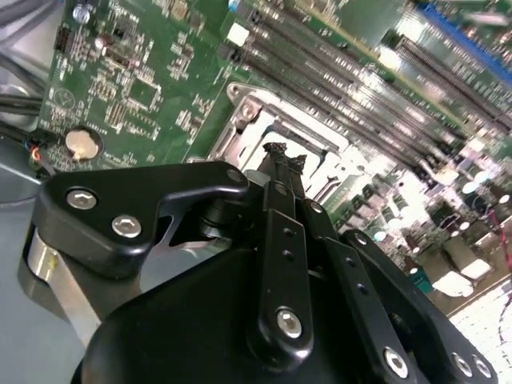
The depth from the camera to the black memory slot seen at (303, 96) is 18.0 centimeters.
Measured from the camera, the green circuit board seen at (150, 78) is 18.0 centimeters away.
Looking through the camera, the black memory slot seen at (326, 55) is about 16.7 centimeters away.
